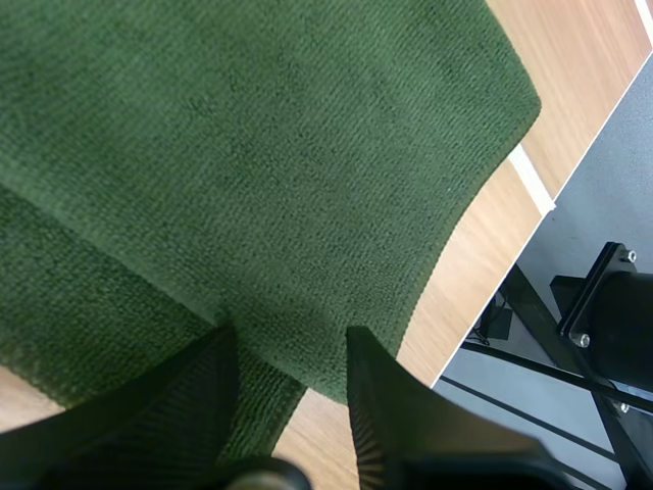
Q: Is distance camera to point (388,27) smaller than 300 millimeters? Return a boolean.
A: true
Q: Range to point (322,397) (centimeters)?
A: 16 centimeters
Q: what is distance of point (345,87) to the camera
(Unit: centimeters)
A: 14 centimeters
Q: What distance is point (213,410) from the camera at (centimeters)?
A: 10 centimeters
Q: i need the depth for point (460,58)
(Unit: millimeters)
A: 147 millimeters
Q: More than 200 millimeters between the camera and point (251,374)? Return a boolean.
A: false
